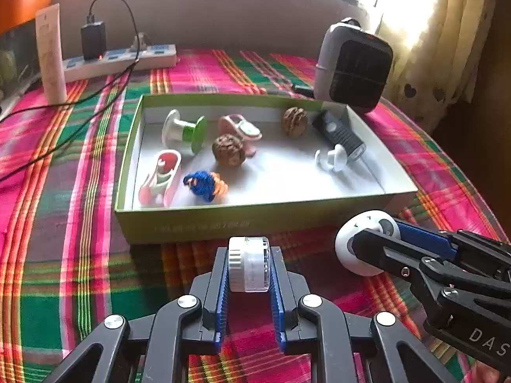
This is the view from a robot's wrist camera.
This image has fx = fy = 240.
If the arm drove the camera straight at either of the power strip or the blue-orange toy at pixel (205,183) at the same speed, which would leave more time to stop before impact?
the power strip
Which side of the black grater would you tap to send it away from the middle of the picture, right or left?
left
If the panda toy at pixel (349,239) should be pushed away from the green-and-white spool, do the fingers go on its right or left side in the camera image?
left
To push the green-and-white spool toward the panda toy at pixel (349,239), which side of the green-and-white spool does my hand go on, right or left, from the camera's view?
left
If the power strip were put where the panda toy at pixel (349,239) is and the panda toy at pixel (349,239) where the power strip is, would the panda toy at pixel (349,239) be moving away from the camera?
yes
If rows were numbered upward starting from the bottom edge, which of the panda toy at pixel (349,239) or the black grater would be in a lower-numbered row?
the panda toy
